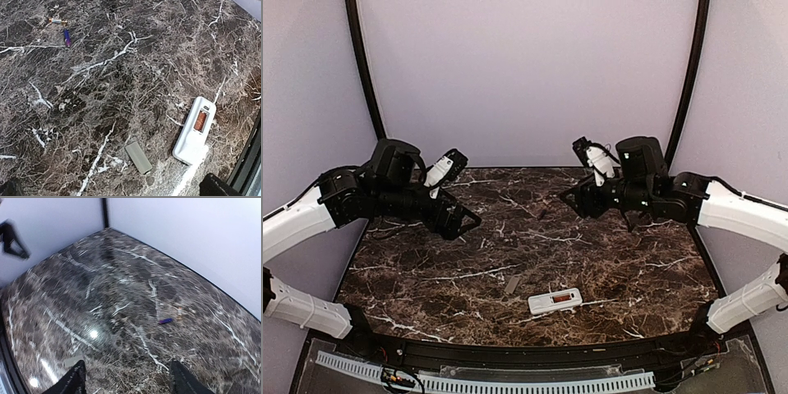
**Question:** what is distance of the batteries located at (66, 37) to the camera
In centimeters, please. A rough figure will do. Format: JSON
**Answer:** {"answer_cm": 43}

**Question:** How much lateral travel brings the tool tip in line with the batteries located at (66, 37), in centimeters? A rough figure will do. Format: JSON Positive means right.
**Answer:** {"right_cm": -9}

